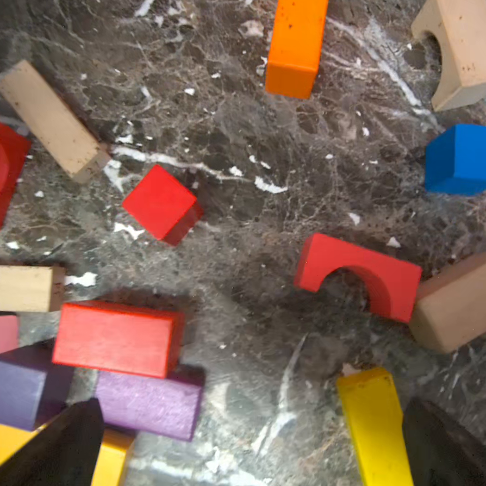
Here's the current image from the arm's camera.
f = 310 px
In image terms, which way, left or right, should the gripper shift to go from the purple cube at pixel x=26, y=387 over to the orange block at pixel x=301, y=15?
right

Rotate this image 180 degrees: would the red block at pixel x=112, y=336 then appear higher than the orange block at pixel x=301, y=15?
yes

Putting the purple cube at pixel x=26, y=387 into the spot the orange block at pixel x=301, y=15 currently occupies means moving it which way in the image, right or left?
right

